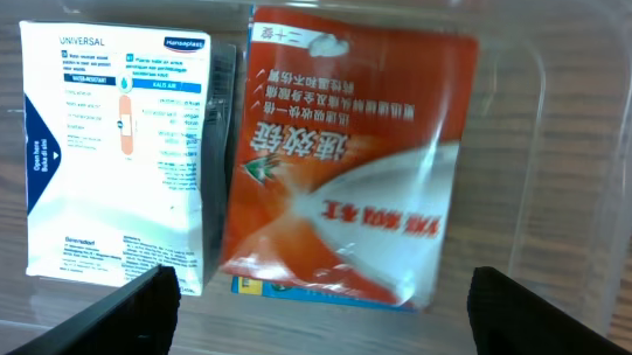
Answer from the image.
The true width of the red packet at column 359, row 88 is 68mm.
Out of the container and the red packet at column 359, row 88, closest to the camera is the red packet.
